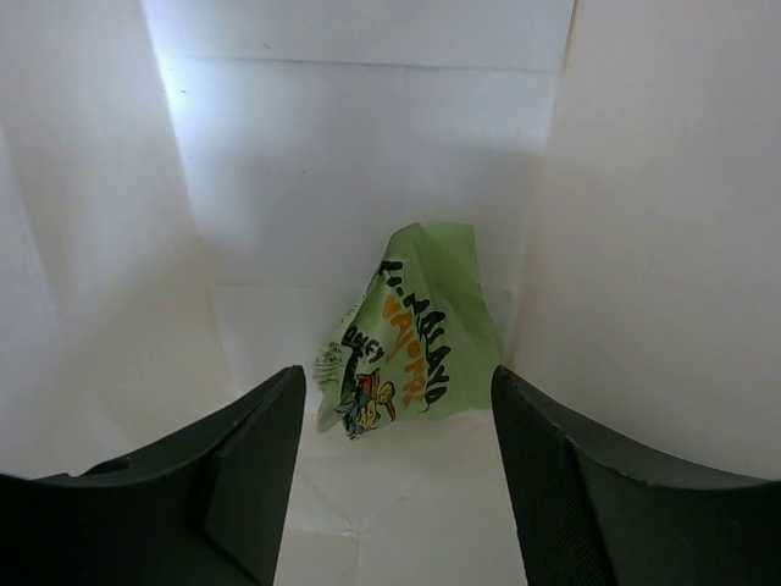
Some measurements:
### I'm about to grab the green packet. How wide is it, in mm? A rough figure will do.
Side to side, the width of the green packet is about 59 millimetres.

